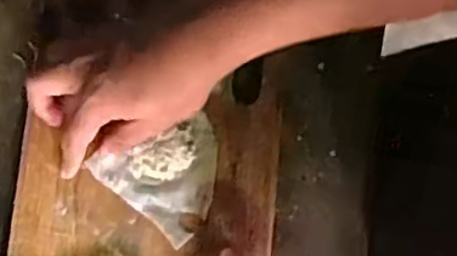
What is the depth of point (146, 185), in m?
0.515
